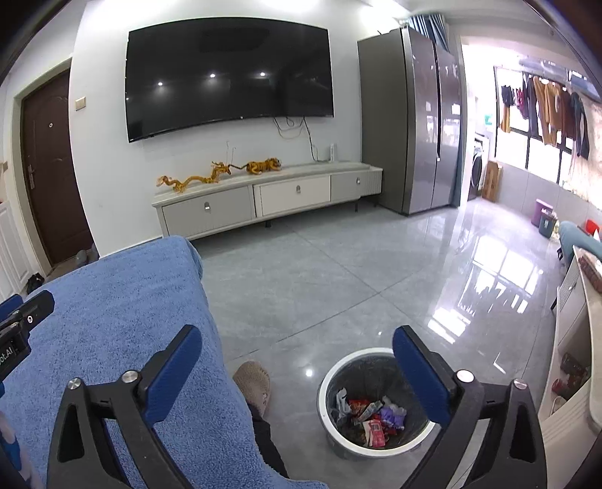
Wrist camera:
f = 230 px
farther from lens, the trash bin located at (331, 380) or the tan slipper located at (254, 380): The tan slipper
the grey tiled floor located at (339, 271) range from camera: 119.9cm
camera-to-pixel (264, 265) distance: 127.3cm
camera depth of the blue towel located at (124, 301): 31.4cm
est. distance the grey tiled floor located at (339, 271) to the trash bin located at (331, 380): 82.0cm
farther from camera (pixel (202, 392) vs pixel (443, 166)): Pixel (443, 166)
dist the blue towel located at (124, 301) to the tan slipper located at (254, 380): 43.7cm
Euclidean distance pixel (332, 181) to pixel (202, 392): 169.8cm
